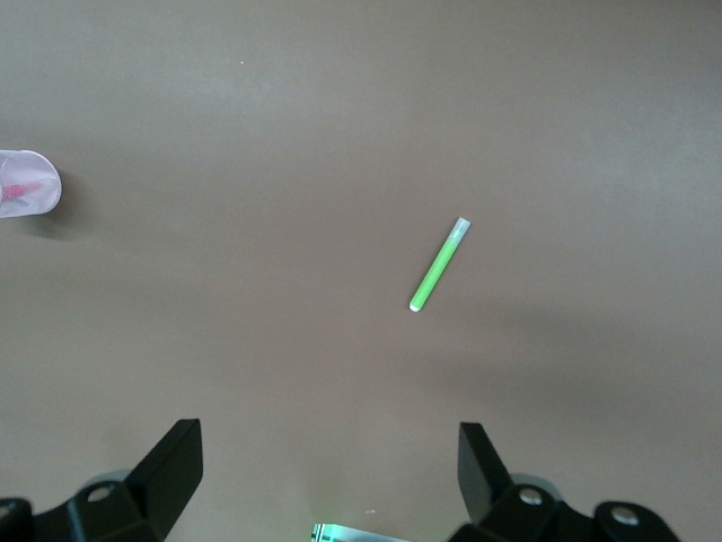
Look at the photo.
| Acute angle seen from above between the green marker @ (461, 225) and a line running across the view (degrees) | 62 degrees |
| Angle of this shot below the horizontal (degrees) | 77 degrees |
